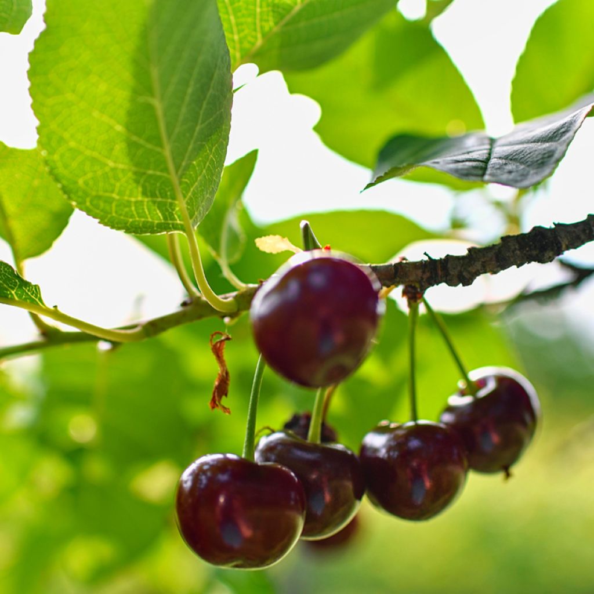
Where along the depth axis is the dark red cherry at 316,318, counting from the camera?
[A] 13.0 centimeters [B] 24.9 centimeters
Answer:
[A] 13.0 centimeters
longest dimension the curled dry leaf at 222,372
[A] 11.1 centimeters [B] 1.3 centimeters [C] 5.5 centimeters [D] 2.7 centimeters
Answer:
[B] 1.3 centimeters
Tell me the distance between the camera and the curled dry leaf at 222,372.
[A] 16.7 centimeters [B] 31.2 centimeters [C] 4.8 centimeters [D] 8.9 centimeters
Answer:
[A] 16.7 centimeters
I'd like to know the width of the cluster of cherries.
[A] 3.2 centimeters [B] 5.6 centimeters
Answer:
[B] 5.6 centimeters
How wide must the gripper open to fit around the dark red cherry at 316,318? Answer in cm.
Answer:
1.7 centimeters
